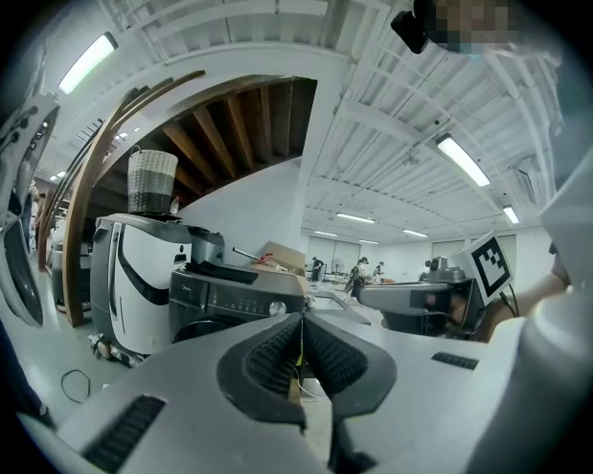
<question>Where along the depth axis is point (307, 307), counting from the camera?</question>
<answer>The camera is 48.8 in from point (307, 307).</answer>
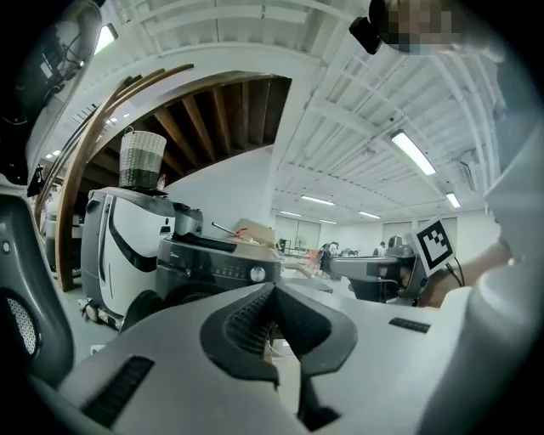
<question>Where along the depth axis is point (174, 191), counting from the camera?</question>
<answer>The camera is 68.2 in from point (174, 191).</answer>
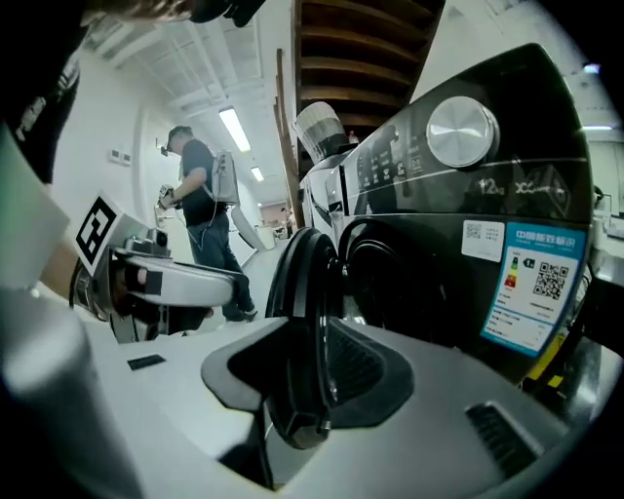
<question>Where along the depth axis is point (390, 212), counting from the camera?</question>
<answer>The camera is 8.2 in from point (390, 212).</answer>
